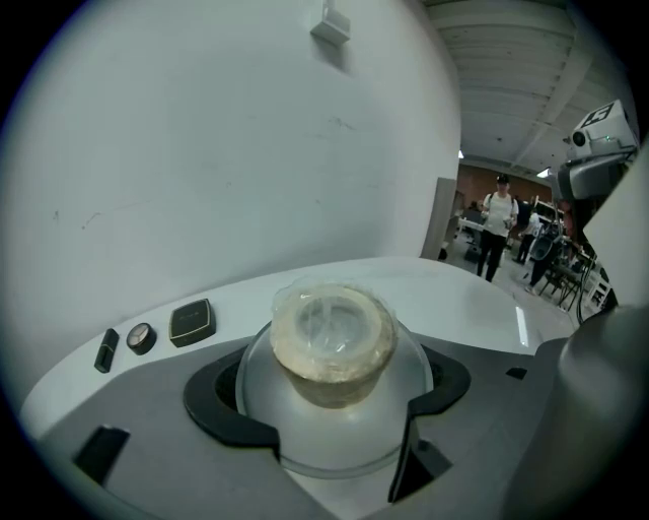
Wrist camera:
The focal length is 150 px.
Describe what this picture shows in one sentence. A wide-angle view shows a gripper around a round translucent item topped by a plastic-covered container, over a white table with three small dark objects, with people in a workspace in the background.
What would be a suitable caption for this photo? A robot gripper at work over a white table beside a plain white wall.
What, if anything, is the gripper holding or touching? The gripper's dark fingers are around a round, translucent dish or lid with a plastic-covered cup-like container on it.
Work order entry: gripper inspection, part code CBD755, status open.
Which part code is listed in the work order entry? CBD755
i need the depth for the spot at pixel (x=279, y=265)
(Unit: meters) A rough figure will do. 0.34 m
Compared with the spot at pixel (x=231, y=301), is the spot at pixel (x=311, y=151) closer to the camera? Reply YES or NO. NO
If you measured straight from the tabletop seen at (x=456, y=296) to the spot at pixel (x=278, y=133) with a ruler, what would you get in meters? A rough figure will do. 0.46 m
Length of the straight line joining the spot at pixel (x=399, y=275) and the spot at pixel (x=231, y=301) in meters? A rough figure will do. 0.33 m
